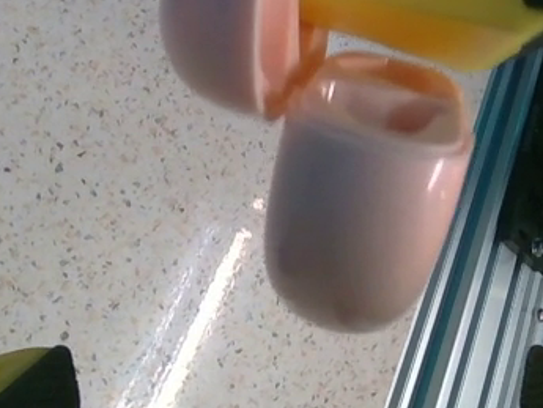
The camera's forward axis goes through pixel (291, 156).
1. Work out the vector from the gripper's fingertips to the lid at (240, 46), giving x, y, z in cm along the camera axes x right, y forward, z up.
(-0.7, -2.5, 4.6)
